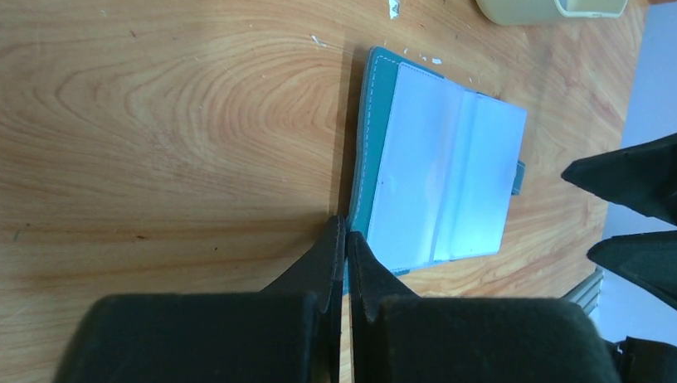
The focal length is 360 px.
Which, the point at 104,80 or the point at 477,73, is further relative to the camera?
the point at 477,73

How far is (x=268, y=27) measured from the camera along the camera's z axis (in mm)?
117

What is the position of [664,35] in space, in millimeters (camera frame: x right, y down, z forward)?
(569, -273, 600)

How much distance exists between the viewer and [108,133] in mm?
92

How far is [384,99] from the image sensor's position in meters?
0.147

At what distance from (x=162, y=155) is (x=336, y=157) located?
0.219 feet

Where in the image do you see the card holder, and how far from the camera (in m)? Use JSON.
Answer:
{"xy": [440, 181], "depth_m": 0.183}

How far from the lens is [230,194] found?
0.387ft

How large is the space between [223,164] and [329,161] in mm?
45

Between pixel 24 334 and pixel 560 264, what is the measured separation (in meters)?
0.499

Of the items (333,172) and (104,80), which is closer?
(104,80)

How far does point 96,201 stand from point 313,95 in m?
0.077

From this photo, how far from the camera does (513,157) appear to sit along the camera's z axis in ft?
0.764

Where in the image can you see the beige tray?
(523, 7)

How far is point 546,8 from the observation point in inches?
6.82

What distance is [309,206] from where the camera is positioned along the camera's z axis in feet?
0.466

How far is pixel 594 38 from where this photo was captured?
1.235ft

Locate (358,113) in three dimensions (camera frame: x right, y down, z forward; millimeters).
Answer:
(8, -31, 145)

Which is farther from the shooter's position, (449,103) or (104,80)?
(449,103)
